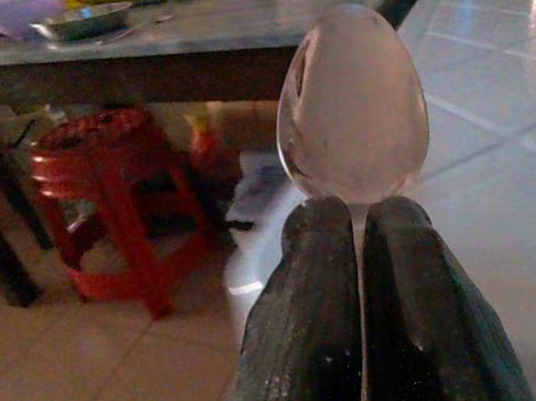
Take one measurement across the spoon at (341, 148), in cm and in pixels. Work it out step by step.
True size ≈ 4.4 cm
Endpoints: (276, 120), (413, 179)
Size in the image = √((413 - 276)² + (179 - 120)²) = 149 px
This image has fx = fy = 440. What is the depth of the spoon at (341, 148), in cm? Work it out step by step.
Distance from the camera = focal length · true size / size in the image = 440 · 4.4 / 149 = 13.0 cm
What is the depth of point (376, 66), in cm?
13.1
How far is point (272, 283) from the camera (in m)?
0.071
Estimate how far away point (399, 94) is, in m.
0.129
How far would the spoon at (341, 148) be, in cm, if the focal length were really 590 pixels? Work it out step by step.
Distance from the camera = focal length · true size / size in the image = 590 · 4.4 / 149 = 17.4 cm
